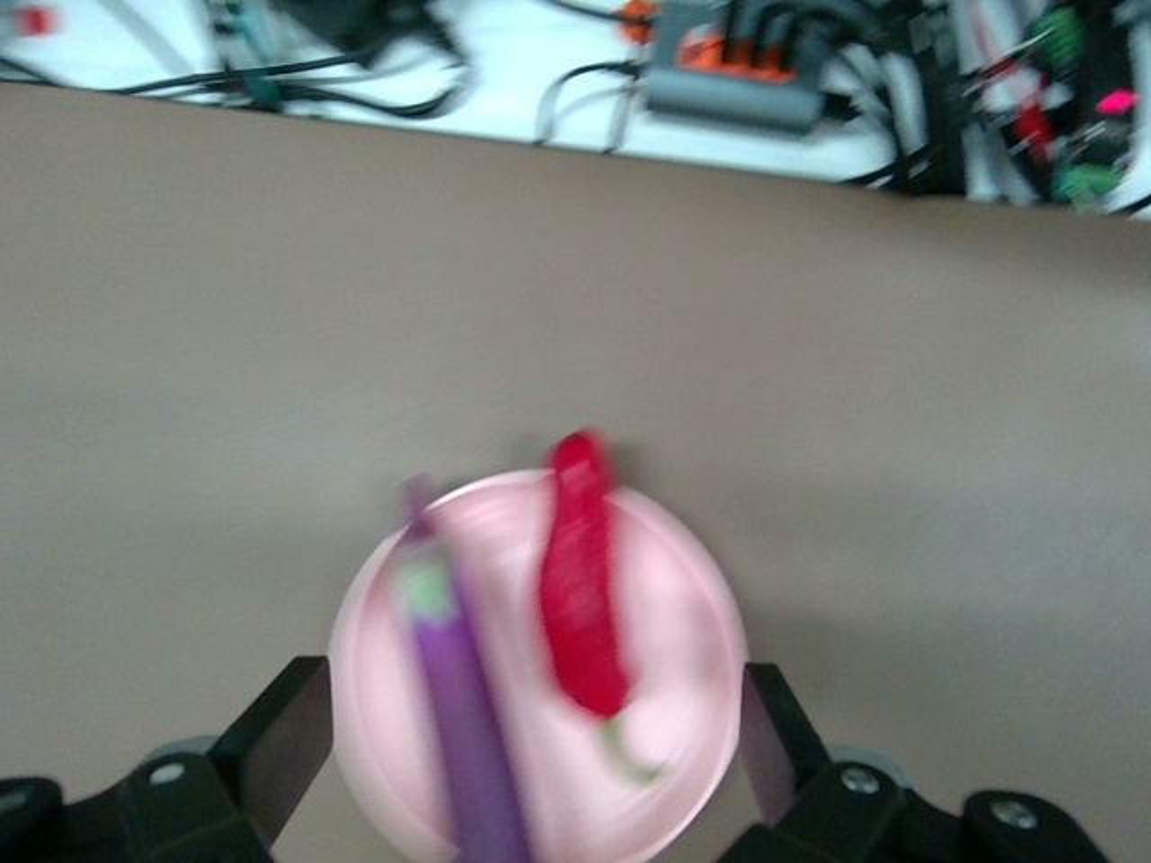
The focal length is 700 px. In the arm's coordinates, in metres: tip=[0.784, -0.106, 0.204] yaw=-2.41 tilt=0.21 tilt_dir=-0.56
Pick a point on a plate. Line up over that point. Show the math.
Plate: at (693, 594)
Where the gripper would land: (580, 611)
Gap right in the image ≈ 0.054 m
Gap up in the image ≈ 0.004 m
Image right, in the arm's axes = (cos(yaw), sin(yaw)) = (cos(-2.41), sin(-2.41)) = (-0.744, -0.668)
Image up, in the arm's axes = (-sin(yaw), cos(yaw)) = (0.668, -0.744)
Move = gap right * image right + gap up * image up = 0.054 * (-0.744, -0.668) + 0.004 * (0.668, -0.744) = (-0.038, -0.039) m
Target = tip + move = (0.784, -0.106) + (-0.038, -0.039) = (0.746, -0.145) m
Length of the move = sqrt((-0.038)^2 + (-0.039)^2) = 0.054 m
Already lined up (within 0.02 m)? 0.054 >= 0.02, so no
